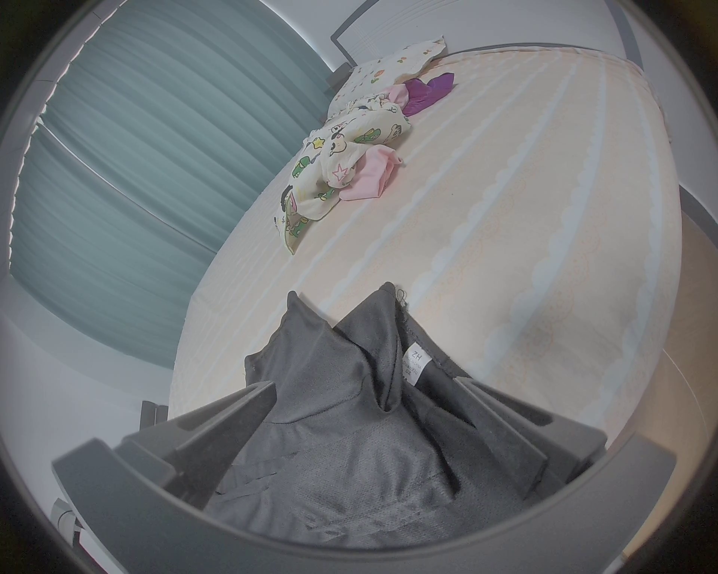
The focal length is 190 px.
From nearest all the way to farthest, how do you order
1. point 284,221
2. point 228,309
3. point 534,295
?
point 534,295, point 284,221, point 228,309

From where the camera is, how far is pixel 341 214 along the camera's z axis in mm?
291

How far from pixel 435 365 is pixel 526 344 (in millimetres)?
61

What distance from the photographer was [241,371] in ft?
0.897

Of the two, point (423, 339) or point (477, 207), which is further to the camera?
point (477, 207)

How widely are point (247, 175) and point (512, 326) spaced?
169.2cm

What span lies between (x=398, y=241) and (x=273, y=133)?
1.589m

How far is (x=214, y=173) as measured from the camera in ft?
3.549

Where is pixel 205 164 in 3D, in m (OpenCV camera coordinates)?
(-1.094, -0.881, 1.012)

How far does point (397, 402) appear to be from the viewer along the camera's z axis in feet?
0.373

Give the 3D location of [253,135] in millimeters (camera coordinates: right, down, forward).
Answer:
(-760, -1100, 1071)

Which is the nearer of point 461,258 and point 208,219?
point 461,258

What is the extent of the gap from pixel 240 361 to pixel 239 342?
0.133 feet

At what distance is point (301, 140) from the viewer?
1.263 metres

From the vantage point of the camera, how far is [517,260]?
4.63 inches

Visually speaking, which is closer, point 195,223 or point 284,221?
point 284,221

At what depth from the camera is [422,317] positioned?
0.147 metres

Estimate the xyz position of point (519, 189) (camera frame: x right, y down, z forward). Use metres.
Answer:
(0.149, -0.091, 0.135)

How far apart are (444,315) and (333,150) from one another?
255 mm

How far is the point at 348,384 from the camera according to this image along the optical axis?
14.1 cm

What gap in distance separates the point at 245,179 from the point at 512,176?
163.7cm

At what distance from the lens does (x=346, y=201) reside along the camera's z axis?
303 millimetres

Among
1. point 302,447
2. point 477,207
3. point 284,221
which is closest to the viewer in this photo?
point 302,447
